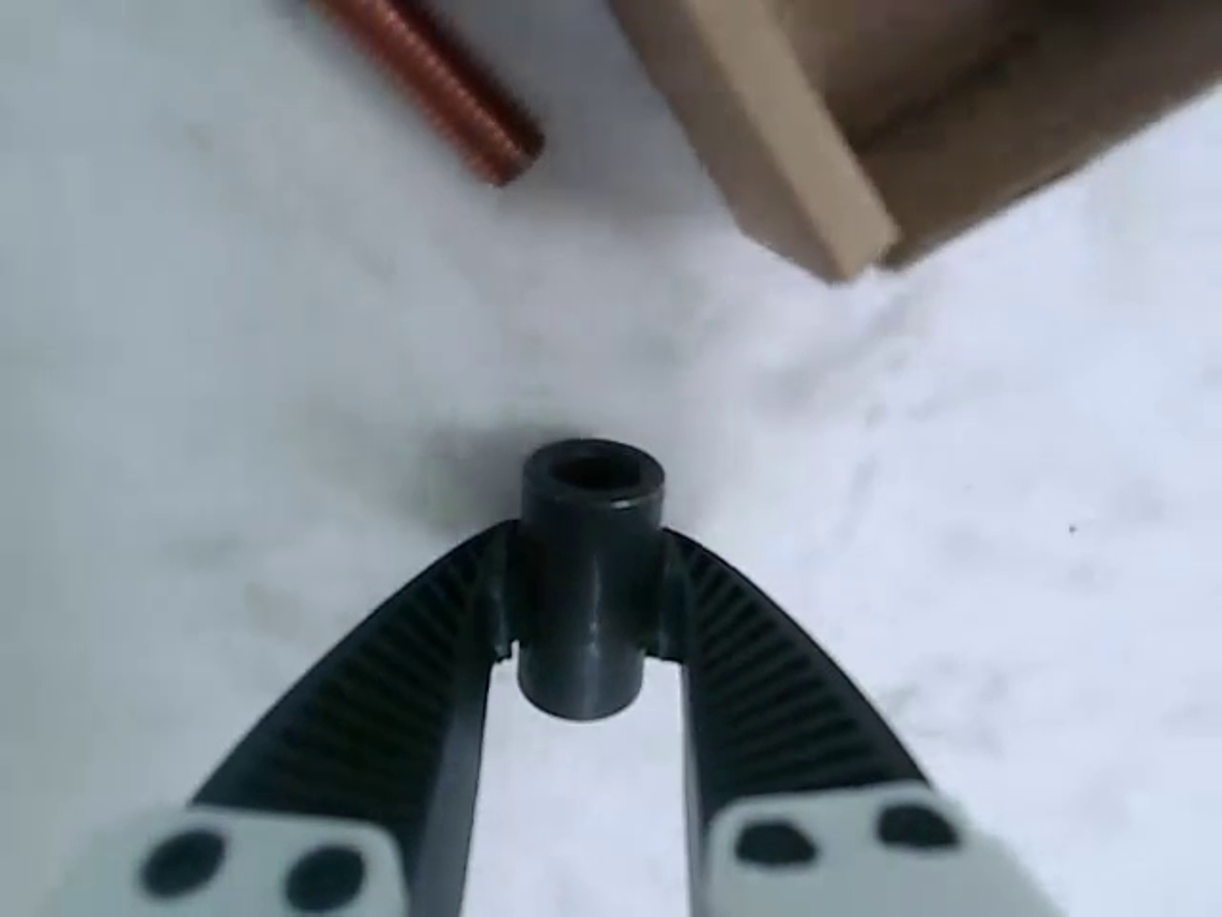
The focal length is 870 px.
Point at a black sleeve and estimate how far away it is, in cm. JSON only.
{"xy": [592, 518], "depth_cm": 11.4}
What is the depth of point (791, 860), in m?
0.074
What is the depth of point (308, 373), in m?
0.133
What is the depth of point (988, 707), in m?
0.161
